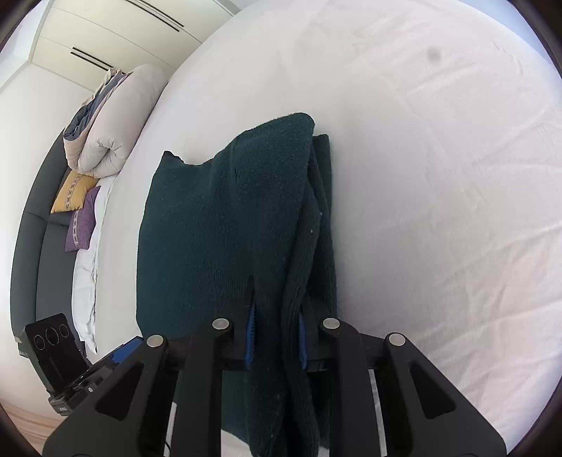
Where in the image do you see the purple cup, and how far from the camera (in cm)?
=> I can't see the purple cup here.
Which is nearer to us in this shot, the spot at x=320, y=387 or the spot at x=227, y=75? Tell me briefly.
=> Closer: the spot at x=320, y=387
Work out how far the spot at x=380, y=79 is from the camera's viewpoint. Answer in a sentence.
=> It's 12.5 centimeters away.
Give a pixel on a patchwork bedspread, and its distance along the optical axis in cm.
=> I don't see the patchwork bedspread anywhere in the frame.
